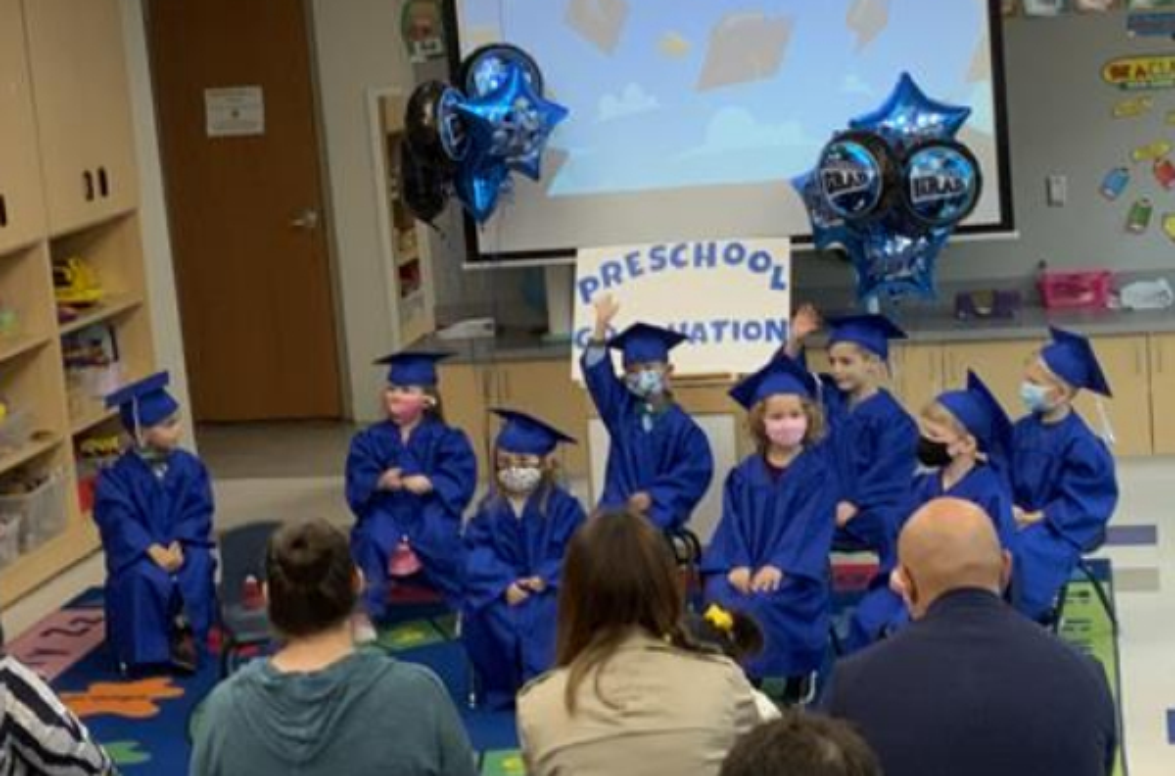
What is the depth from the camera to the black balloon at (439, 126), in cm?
762.1
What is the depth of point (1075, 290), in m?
8.703
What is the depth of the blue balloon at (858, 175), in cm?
733.6
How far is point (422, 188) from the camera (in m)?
7.770
